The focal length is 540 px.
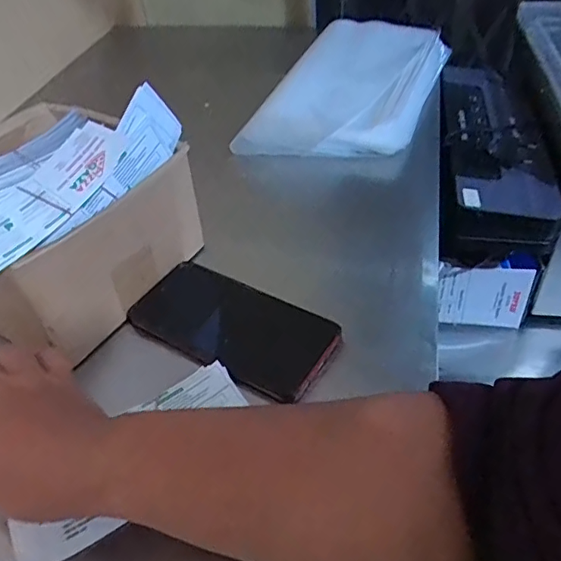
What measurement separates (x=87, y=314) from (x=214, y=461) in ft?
0.64

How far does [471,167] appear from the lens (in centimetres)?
60.2

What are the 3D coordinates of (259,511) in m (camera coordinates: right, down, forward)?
(-0.010, 0.116, 0.271)

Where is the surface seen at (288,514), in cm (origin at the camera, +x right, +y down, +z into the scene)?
(0.4, 11.6, 26.9)

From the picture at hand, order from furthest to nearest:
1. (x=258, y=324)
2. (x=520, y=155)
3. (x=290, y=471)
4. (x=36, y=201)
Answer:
(x=520, y=155), (x=258, y=324), (x=36, y=201), (x=290, y=471)

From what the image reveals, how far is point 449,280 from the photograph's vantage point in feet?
2.07

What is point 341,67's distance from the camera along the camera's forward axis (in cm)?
70.7

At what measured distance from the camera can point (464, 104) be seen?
662 mm

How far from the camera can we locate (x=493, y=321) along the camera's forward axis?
66.5cm

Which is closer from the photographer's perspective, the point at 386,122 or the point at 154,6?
the point at 386,122

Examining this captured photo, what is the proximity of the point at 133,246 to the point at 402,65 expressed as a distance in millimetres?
442

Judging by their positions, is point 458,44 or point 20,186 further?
point 458,44

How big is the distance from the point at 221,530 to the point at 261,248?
43.8 centimetres

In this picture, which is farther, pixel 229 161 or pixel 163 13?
pixel 163 13

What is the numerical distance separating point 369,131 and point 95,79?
550 millimetres

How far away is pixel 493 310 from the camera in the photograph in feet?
2.14

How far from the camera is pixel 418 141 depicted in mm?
615

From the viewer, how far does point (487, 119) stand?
2.136 feet

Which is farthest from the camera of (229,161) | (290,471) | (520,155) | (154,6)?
(154,6)

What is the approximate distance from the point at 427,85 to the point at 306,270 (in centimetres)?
29.3

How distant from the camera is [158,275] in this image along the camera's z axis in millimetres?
464

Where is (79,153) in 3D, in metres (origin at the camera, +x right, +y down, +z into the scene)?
(-0.148, -0.093, 0.397)

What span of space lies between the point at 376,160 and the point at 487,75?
9.35 inches
